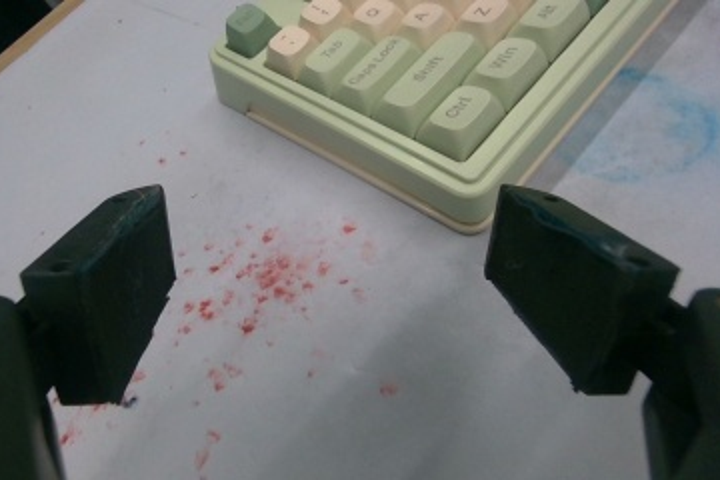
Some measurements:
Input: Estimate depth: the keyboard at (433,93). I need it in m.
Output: 0.138 m
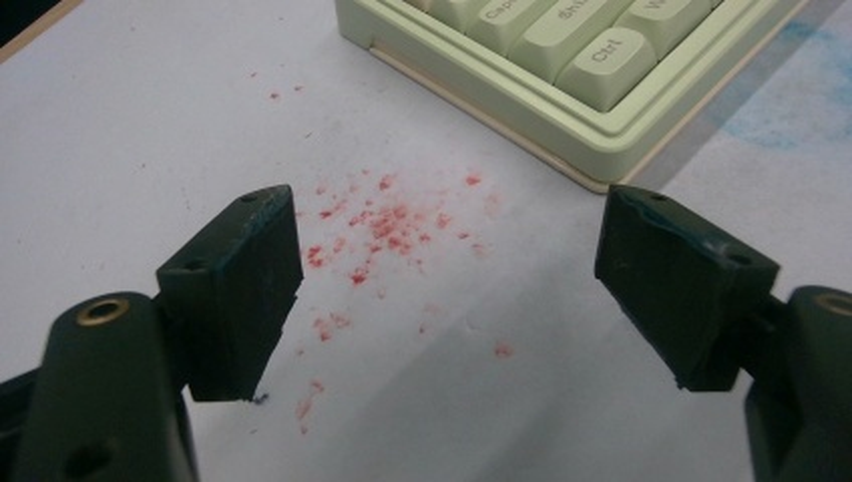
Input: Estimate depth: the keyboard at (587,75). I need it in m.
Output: 0.118 m
